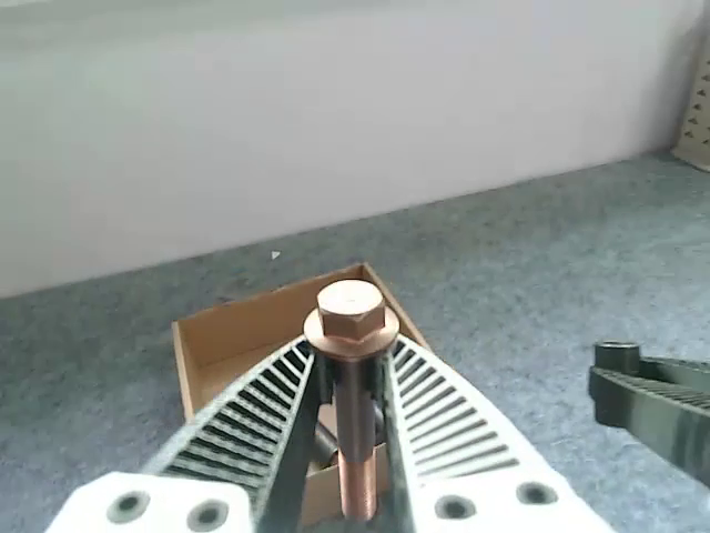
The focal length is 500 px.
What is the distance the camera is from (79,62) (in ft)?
1.240

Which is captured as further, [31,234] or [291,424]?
[31,234]

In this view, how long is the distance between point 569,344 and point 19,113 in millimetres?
455

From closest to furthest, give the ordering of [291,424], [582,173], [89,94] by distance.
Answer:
[291,424], [89,94], [582,173]

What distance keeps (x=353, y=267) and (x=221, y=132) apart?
0.173m

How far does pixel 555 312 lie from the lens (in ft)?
1.334

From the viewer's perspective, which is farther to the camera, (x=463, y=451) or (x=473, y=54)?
(x=473, y=54)

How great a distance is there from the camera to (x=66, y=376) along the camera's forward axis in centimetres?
38.7

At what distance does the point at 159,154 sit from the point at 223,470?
402 millimetres

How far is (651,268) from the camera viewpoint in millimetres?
443

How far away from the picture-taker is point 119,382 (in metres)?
0.380

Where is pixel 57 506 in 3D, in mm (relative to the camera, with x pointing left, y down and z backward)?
(180, 145, -302)

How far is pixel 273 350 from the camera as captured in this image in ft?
1.289

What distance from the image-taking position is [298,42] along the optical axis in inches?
16.31

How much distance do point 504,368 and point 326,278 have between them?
147 mm

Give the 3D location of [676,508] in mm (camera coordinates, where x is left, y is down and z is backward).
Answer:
(-178, 133, -276)

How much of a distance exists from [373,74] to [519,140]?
186 mm

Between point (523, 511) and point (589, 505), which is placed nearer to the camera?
point (523, 511)

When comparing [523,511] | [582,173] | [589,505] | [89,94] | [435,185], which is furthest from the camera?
[582,173]

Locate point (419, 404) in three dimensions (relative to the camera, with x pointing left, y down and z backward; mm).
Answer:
(-13, 27, -99)

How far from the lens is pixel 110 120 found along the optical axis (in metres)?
0.408

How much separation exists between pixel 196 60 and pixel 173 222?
0.152 metres

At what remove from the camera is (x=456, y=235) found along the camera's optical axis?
1.647 ft
